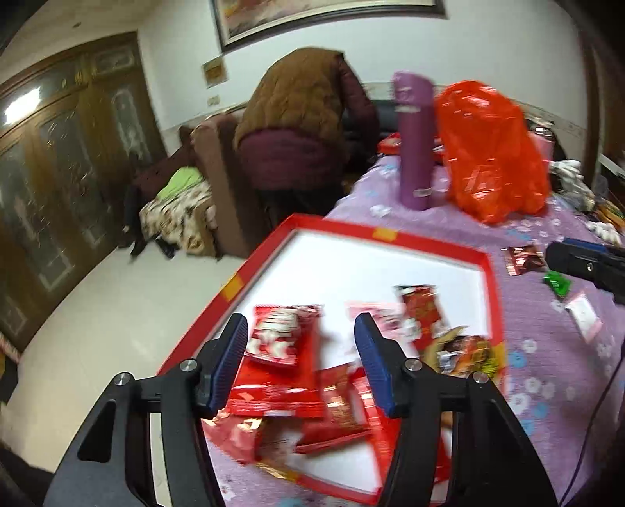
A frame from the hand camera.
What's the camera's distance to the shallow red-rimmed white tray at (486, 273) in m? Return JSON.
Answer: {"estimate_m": 0.21}
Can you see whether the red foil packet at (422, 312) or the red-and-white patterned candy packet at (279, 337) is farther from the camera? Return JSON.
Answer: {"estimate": "red foil packet"}
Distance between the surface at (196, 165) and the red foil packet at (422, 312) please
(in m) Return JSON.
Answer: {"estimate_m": 2.16}
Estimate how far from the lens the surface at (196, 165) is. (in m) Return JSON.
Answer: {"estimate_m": 1.87}
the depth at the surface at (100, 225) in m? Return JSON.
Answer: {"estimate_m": 1.92}
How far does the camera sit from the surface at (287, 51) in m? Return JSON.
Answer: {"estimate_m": 1.37}
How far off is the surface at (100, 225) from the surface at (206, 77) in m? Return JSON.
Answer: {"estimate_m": 1.91}
